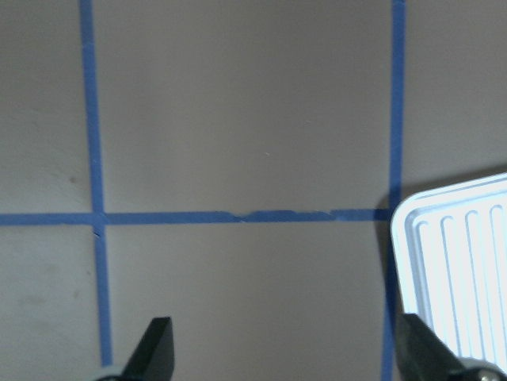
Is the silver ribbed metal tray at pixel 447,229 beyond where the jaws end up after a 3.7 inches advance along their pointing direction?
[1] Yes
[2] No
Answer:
[1]
